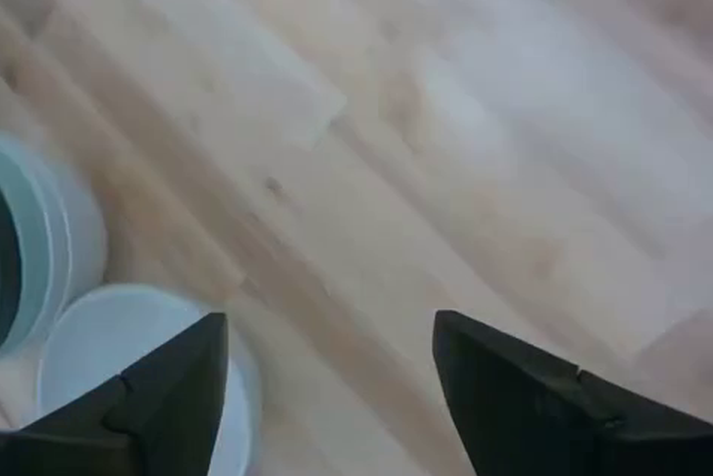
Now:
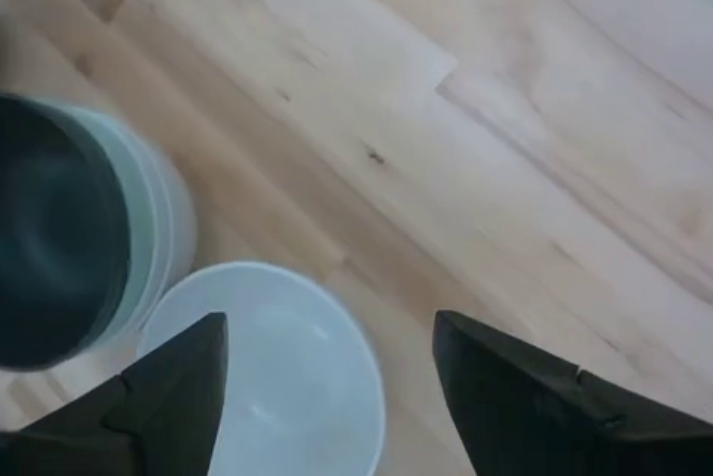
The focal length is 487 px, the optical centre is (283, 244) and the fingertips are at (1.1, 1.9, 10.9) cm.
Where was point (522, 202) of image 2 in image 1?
[401, 238]
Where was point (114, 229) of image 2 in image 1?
[0, 254]
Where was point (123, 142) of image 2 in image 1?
[19, 168]
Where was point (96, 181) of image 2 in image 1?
out of view
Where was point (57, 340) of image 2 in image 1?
out of view
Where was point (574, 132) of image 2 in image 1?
[448, 176]
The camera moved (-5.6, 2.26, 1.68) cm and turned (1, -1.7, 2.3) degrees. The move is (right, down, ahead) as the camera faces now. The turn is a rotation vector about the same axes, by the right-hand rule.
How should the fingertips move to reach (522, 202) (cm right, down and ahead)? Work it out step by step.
Same point in image 1: (401, 238)
Lens distortion: small
With the camera's turn undone = (401, 238) rotated by (-1, 1.7, -2.3) degrees = (416, 241)
Disparity in x = 416 - 522 = -106 px
Pixels from centre = 416 - 283 = 133 px
Depth = (focal length * move right - pixels from centre * move ahead) / disparity = (487 * (-5.6) - 133 * 1.68) / (-106) = (-2727.2 - 223.44) / (-106) = -2950.64 / (-106) = 27.8 cm
Right of the camera = (x - centre x) * depth / focal length = (522 - 283) * 27.8 / 487 = 13.6 cm
Down from the camera = (y - centre y) * depth / focal length = (202 - 244) * 27.8 / 487 = -2.4 cm
Offset = (right, down, depth) - fingertips = (13.6, -2.4, 27.8) - (1.1, 1.9, 10.9) = (12.5, -4.3, 16.9) cm
Between the fingers? no
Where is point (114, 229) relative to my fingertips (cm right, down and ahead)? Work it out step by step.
Same point in image 1: (0, 254)
Lens distortion: small
With the camera's turn undone = (0, 254) rotated by (-1, 1.7, -2.3) degrees = (20, 273)
Disparity in x = 20 - 114 = -94 px
Pixels from centre = 20 - 283 = -263 px
Depth = (focal length * move right - pixels from centre * move ahead) / disparity = (487 * (-5.6) - (-263) * 1.68) / (-94) = (-2727.2 - (-441.84)) / (-94) = -2285.36 / (-94) = 24.3 cm
Right of the camera = (x - centre x) * depth / focal length = (114 - 283) * 24.3 / 487 = -8.4 cm
Down from the camera = (y - centre y) * depth / focal length = (229 - 244) * 24.3 / 487 = -0.7 cm
Offset = (right, down, depth) - fingertips = (-8.4, -0.7, 24.3) - (1.1, 1.9, 10.9) = (-9.5, -2.6, 13.4) cm
Between the fingers? no
